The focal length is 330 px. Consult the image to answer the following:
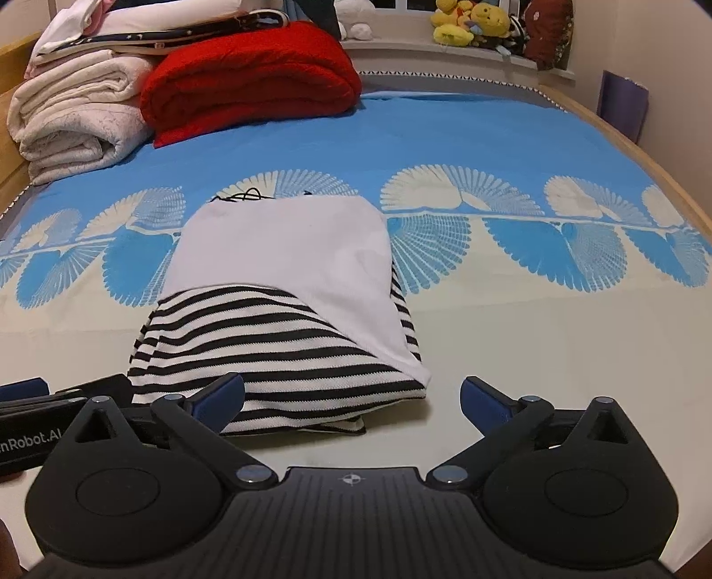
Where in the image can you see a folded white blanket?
(75, 124)

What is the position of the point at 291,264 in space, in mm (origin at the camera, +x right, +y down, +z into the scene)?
(-56, -29, 302)

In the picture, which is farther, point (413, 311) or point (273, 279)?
point (413, 311)

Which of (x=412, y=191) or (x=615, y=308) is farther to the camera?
(x=412, y=191)

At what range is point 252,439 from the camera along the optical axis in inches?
10.40

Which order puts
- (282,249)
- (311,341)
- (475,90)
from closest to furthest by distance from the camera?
(311,341), (282,249), (475,90)

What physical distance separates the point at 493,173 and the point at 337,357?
505 mm

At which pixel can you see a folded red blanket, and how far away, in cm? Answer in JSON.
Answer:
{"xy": [249, 75], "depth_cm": 64.1}

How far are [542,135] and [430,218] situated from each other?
565 mm

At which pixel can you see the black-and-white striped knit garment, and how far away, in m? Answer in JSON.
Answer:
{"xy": [285, 356], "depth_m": 0.247}

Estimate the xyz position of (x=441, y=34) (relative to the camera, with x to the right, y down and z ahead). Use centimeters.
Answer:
(35.5, -104.6, 98.4)

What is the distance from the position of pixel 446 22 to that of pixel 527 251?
126.4 centimetres

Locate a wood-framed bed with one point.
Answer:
(629, 148)

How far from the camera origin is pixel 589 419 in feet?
0.22

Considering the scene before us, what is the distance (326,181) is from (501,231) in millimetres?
302

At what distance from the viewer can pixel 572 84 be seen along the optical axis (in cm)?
103.8

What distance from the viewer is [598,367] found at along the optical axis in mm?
293

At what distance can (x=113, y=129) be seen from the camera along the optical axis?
0.64m

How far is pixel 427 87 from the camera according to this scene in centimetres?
95.8

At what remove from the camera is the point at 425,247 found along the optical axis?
0.43 metres

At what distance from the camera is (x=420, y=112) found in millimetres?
784
